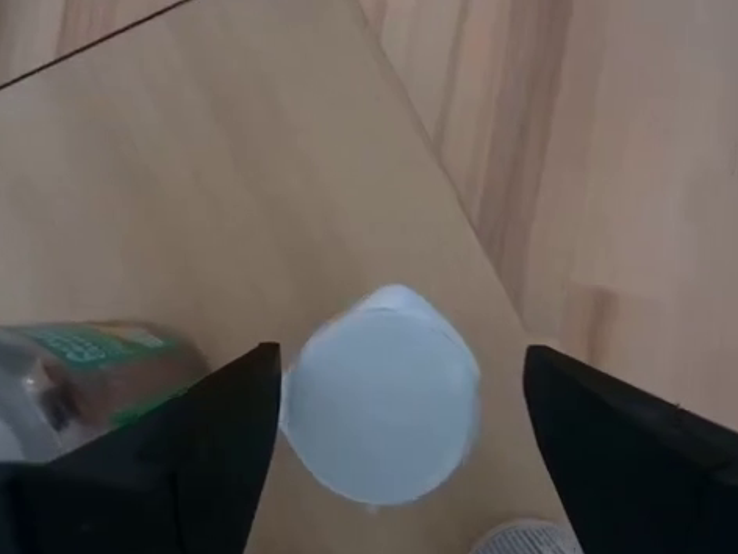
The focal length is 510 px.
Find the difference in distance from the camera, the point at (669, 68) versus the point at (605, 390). 0.159 m
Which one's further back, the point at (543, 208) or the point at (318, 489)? The point at (543, 208)
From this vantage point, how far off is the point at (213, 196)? 0.187 m
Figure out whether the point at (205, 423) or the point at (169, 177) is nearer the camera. The point at (205, 423)
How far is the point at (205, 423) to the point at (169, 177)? 0.141 m
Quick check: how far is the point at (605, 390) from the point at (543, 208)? 0.167 m
